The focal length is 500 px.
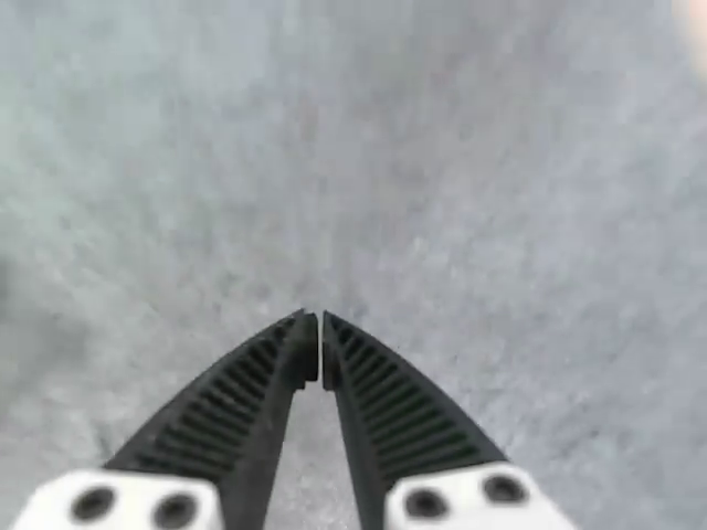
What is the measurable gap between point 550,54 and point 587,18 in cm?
2.1

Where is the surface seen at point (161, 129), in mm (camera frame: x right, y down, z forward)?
(-69, -48, 187)

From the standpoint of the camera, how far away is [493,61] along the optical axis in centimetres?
20.3

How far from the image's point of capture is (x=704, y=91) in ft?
0.713

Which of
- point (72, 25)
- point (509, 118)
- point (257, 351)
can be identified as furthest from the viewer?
point (509, 118)

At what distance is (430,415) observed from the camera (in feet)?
0.311

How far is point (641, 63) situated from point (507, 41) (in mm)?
61

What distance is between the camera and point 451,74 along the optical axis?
200 millimetres

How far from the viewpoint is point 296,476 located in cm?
20.6

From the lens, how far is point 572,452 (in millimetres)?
223

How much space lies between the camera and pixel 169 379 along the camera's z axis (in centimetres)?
19.6

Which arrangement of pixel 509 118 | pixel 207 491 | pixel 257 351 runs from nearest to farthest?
pixel 207 491 → pixel 257 351 → pixel 509 118

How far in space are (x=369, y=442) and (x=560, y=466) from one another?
170 mm

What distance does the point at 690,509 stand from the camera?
23.4 centimetres

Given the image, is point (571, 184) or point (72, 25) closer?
point (72, 25)

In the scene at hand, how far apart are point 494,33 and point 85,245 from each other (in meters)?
0.178

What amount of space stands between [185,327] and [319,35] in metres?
0.123

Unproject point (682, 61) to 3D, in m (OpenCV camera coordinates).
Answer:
(0.144, -0.085, 0.215)

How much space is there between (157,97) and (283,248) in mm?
72

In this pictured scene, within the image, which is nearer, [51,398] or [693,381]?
[51,398]

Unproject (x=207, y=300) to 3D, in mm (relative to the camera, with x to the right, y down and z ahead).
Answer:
(-55, 17, 196)

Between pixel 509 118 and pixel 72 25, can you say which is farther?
pixel 509 118

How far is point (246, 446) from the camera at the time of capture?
0.088m
